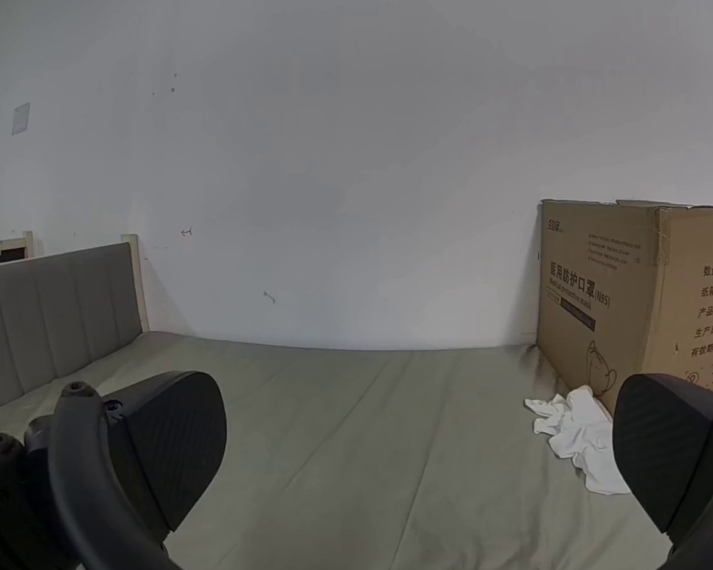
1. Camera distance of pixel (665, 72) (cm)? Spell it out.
Seventy-nine centimetres
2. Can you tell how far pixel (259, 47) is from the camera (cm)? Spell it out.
One hundred three centimetres
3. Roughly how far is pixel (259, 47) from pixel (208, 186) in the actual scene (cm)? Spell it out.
Fifty-three centimetres
